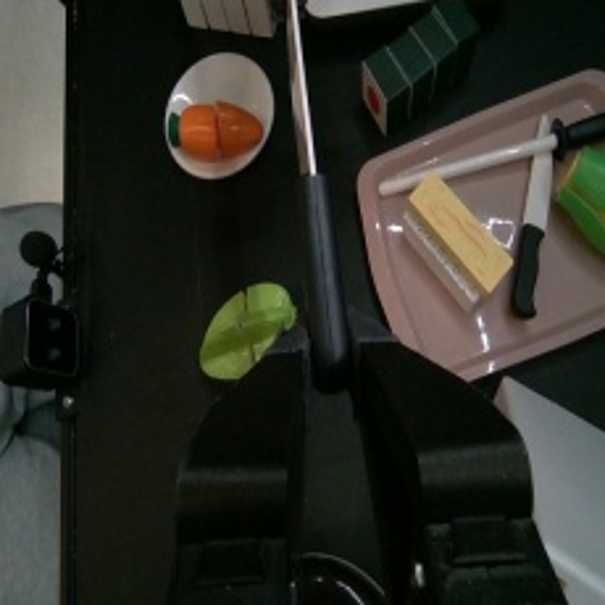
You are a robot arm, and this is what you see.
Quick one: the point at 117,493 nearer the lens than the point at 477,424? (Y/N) N
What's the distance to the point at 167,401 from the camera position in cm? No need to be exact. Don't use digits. Thirty-one centimetres
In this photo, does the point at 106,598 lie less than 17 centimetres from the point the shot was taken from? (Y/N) N
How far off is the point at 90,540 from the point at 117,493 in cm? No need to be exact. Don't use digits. Three centimetres
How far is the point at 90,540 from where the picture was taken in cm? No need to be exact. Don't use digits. Twenty-nine centimetres
